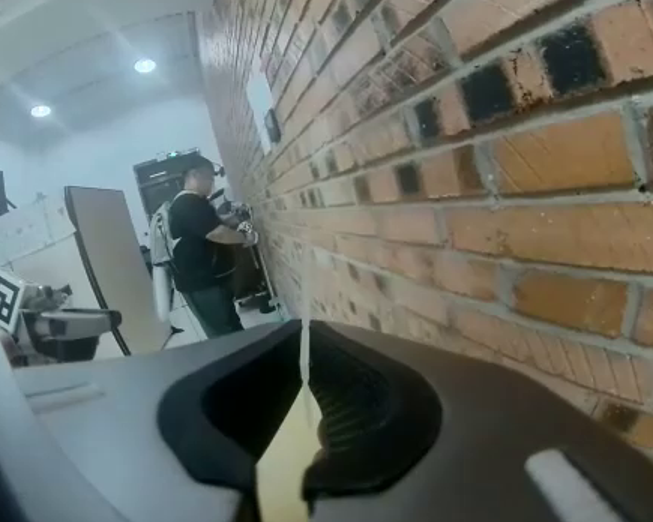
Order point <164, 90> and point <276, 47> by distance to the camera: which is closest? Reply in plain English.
Comparing how far point <164, 90> and point <276, 47> are from the camera, the nearer is point <276, 47>.
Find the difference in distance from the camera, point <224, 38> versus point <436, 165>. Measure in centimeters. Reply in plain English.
The camera's distance to point <224, 38> is greater than its distance to point <436, 165> by 53.7 centimeters.
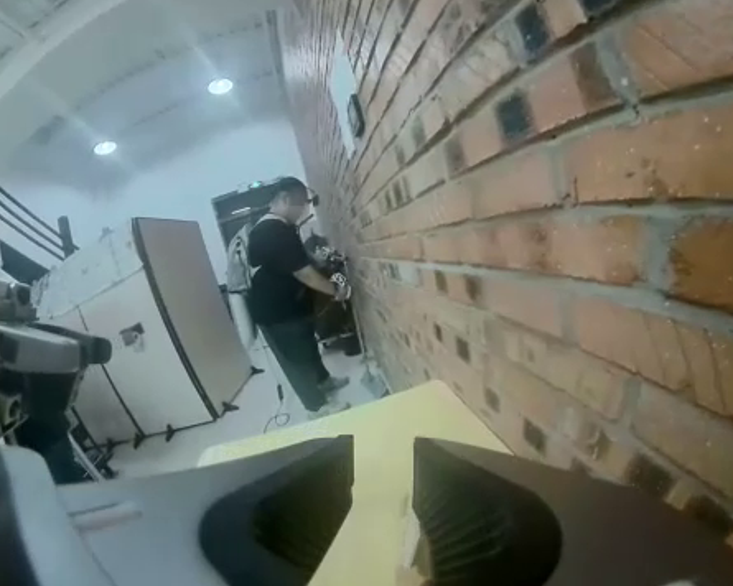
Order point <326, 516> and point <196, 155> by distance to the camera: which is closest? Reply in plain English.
Comparing how far point <326, 516> and point <196, 155> are from the camera, the nearer is point <326, 516>.
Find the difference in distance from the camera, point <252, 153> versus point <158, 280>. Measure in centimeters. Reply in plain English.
The camera's distance to point <252, 153> is greater than its distance to point <158, 280> by 327.2 centimeters.
